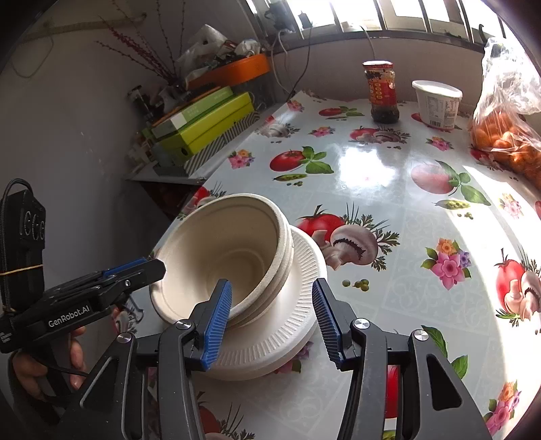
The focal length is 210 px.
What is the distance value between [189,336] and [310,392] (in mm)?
121

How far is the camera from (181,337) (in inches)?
2.64

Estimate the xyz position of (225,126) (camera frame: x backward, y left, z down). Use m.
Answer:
(-0.525, 0.127, -0.292)

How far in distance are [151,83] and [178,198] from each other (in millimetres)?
635

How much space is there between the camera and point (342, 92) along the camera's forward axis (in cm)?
53.0

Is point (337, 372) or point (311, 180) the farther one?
point (311, 180)

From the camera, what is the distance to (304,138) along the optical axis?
398 mm

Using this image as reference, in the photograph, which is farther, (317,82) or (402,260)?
(317,82)

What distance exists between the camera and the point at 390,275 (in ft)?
0.55

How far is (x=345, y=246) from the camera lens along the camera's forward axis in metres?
0.21

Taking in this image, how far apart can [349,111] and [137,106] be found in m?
1.00

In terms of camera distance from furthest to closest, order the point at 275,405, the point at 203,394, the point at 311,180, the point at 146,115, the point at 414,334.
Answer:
the point at 146,115 > the point at 311,180 > the point at 203,394 > the point at 275,405 > the point at 414,334

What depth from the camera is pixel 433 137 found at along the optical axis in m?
0.27

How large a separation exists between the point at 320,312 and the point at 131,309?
0.980 feet

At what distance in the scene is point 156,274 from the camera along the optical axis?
14.9cm

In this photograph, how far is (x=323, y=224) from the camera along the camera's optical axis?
0.776 ft

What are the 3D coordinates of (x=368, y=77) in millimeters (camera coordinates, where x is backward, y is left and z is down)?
(-297, -195, -305)
